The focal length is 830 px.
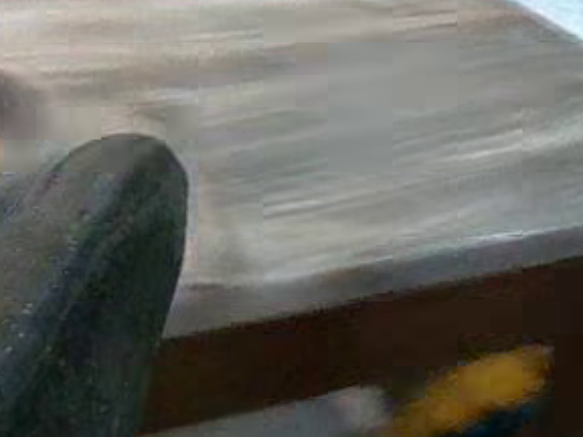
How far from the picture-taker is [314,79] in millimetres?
412

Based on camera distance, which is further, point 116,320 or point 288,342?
point 288,342

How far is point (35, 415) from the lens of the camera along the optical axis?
66 mm

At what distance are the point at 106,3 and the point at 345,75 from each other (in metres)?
0.173

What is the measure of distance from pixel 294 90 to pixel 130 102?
0.252 feet

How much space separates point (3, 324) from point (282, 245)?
0.219 metres

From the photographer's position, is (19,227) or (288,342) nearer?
(19,227)

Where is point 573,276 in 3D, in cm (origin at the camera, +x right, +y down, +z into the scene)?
(11.4, 2.4, 32.5)

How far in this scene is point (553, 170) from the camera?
1.101ft

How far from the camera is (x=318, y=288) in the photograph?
280 millimetres

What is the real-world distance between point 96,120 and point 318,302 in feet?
0.451

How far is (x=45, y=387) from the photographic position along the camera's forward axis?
67 millimetres

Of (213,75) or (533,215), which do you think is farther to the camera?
(213,75)

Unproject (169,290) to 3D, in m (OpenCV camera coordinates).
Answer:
(-0.014, 0.008, 0.100)

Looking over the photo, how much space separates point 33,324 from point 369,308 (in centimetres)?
23.3

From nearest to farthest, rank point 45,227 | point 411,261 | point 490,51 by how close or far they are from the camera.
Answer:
point 45,227, point 411,261, point 490,51

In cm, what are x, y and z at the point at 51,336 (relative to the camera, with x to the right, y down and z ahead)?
(-1.8, 0.9, 6.8)

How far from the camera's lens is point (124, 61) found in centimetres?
42.2

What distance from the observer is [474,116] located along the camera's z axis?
0.380 m

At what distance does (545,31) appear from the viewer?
0.495 metres

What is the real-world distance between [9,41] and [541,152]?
27.5 centimetres

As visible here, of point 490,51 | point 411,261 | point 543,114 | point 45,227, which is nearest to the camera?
point 45,227

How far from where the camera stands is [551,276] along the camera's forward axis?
1.045ft
